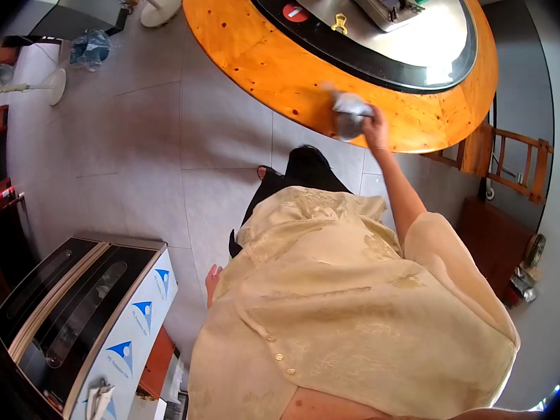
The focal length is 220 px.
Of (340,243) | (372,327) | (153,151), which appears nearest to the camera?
(372,327)

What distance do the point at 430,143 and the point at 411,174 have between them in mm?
891

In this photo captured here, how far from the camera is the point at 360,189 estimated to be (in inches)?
53.52

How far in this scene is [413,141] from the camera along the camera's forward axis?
0.58 meters

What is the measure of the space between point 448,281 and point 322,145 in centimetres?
121.4

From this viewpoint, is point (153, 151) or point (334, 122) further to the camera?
point (153, 151)

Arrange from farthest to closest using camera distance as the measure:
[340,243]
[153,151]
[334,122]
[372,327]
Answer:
[153,151], [334,122], [340,243], [372,327]

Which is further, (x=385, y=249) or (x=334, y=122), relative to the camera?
(x=334, y=122)

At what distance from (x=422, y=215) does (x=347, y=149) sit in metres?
1.07

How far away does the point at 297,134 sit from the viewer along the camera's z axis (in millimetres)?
1246

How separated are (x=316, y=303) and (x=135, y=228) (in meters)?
1.66

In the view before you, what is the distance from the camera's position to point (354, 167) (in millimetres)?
1312

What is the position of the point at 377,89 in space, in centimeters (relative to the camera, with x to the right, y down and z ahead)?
(28.5, -35.4, 51.5)

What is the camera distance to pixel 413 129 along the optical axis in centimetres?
56.3

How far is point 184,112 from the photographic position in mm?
1151

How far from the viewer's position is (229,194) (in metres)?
1.33

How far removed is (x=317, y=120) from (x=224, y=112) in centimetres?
82.0

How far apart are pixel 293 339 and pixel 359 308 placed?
74 millimetres

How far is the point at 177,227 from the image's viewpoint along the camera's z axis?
4.671 feet

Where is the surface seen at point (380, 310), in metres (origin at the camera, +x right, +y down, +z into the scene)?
(0.086, 0.087, 0.157)

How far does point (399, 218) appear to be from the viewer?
0.40 metres

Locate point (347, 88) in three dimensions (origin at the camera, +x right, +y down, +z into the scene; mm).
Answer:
(189, -341, 514)
